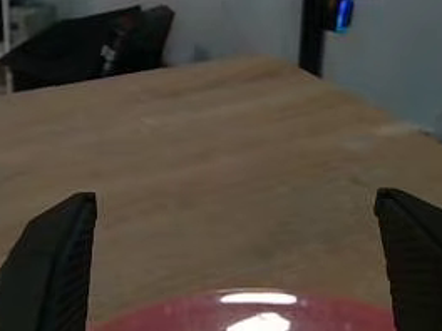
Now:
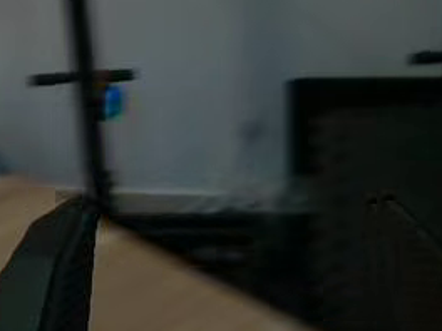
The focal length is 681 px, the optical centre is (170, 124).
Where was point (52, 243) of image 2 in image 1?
on the gripper
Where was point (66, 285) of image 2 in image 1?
on the gripper
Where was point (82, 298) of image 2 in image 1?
on the gripper
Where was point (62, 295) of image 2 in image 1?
on the gripper
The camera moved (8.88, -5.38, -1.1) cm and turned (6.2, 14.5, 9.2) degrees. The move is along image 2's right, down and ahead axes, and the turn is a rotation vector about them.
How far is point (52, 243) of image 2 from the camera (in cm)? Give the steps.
Match in image 1: it moves with the camera, so can't triangulate
Depth by eye ~ 8.7 cm
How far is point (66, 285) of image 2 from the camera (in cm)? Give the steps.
Match in image 1: it moves with the camera, so can't triangulate
Depth by eye ~ 8.1 cm
